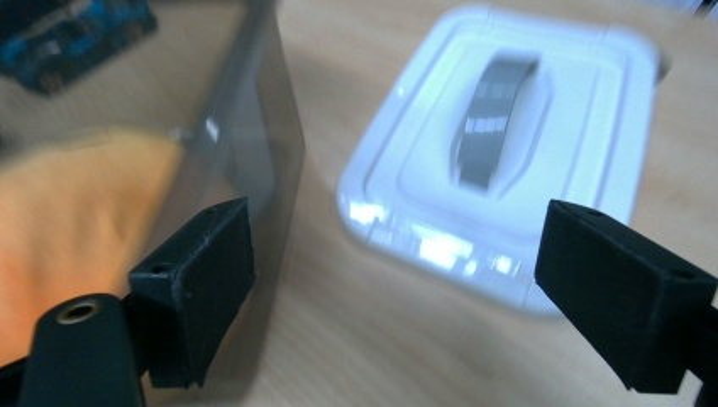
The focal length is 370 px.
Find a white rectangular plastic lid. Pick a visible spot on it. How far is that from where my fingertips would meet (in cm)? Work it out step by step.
Where the fingertips would meet: at (387, 224), depth ~ 11.2 cm
White rectangular plastic lid: at (508, 160), depth ~ 23.9 cm
Ahead = object depth - fingertip depth = 23.9 - 11.2 = 12.7 cm
Right of the fingertips ~ 8.9 cm
Down from the fingertips ~ -3.4 cm
Total distance = sqrt(ahead**2 + right**2 + down**2) = sqrt(12.7**2 + 8.9**2 + (-3.4)**2) = 15.9 cm
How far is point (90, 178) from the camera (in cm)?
19.3
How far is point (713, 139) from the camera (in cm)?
23.9
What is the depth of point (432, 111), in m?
0.273
